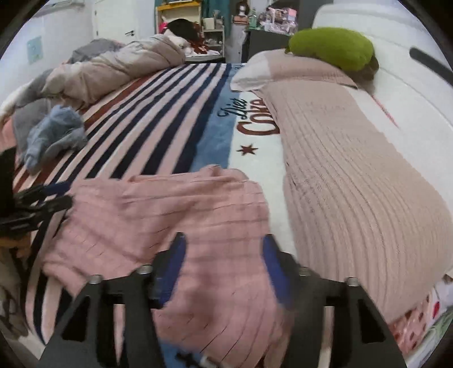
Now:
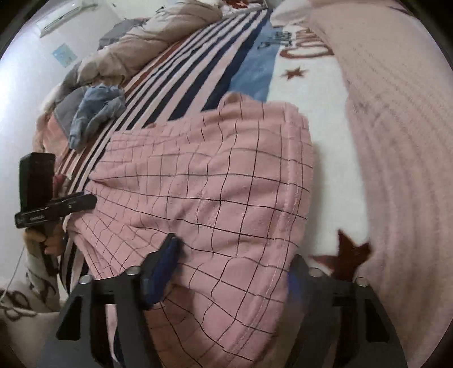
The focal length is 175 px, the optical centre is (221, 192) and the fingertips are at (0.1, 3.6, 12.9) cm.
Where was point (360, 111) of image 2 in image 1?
[293, 188]
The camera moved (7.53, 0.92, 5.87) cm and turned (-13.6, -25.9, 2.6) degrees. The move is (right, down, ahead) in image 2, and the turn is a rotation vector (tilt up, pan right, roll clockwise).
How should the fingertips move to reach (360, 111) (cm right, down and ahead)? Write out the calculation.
Match in image 1: (293, 188)
Lens distortion: too large to triangulate
Estimated depth ~ 10.9 cm
Right of the camera ~ 12.8 cm
Down from the camera ~ -7.5 cm
From the fingertips = (right, down, depth) - fingertips = (12.8, -7.5, 10.9) - (0.1, 3.6, 12.9) = (12.7, -11.1, -2.0) cm
Would closing now pinch that exact spot? no
